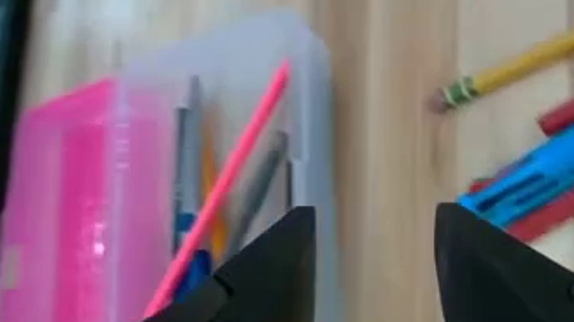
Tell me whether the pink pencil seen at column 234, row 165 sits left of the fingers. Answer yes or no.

yes

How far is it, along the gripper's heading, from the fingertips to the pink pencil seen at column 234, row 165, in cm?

Something like 15.9 centimeters.

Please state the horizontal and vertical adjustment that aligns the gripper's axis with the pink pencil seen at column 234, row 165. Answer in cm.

Move the gripper 5.6 centimeters to the left and 5.3 centimeters down.

